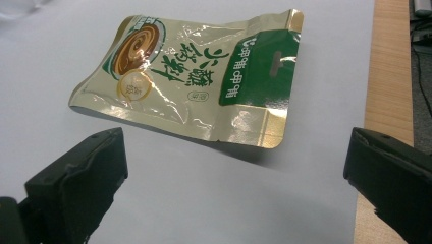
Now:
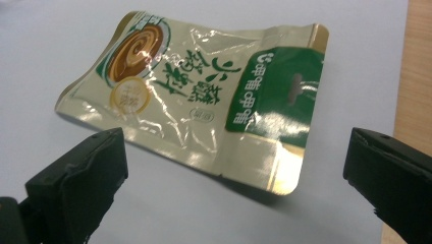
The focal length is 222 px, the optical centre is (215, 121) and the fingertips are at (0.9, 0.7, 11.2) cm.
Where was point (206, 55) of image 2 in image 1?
[198, 46]
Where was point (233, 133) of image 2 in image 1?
[226, 106]
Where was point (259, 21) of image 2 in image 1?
[244, 14]
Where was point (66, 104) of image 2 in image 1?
[79, 98]
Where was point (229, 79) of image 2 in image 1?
[220, 64]
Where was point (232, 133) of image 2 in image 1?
[225, 106]
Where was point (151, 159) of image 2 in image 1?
[156, 136]
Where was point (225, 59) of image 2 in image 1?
[215, 48]
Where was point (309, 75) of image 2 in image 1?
[287, 51]
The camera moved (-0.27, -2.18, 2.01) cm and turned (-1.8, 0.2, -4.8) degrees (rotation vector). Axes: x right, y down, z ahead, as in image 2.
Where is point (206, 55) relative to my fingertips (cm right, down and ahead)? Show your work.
Same point in image 1: (198, 46)
Lens distortion: small
Corrected for the turn = (198, 46) rotated by (1.8, -0.2, 4.8) degrees = (204, 37)
Parallax in y = 37 - 55 = -18 px
Pixels from centre = 37 - 121 = -84 px
Depth = (focal length * move down - pixels from centre * move ahead) / parallax = (222 * (-2.18) - (-84) * 2.01) / (-18) = (-483.96 - (-168.84)) / (-18) = -315.12 / (-18) = 17.5 cm
Right of the camera = (x - centre x) * depth / focal length = (206 - 215) * 17.5 / 222 = -0.7 cm
Down from the camera = (y - centre y) * depth / focal length = (55 - 121) * 17.5 / 222 = -5.2 cm
From the fingertips = (right, down, depth) - fingertips = (-0.7, -5.2, 17.5) - (0.9, 0.7, 11.2) = (-1.6, -5.9, 6.3) cm
Would closing now pinch that exact spot? no
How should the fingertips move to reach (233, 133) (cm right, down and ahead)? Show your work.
Same point in image 1: (226, 106)
Lens distortion: small
Corrected for the turn = (226, 106) rotated by (1.8, -0.2, 4.8) degrees = (227, 100)
Parallax in y = 100 - 133 = -33 px
Pixels from centre = 100 - 121 = -21 px
Depth = (focal length * move down - pixels from centre * move ahead) / parallax = (222 * (-2.18) - (-21) * 2.01) / (-33) = (-483.96 - (-42.21)) / (-33) = -441.75 / (-33) = 13.4 cm
Right of the camera = (x - centre x) * depth / focal length = (233 - 215) * 13.4 / 222 = 1.1 cm
Down from the camera = (y - centre y) * depth / focal length = (133 - 121) * 13.4 / 222 = 0.7 cm
From the fingertips = (right, down, depth) - fingertips = (1.1, 0.7, 13.4) - (0.9, 0.7, 11.2) = (0.2, 0.0, 2.2) cm
Would closing now pinch that exact spot? no
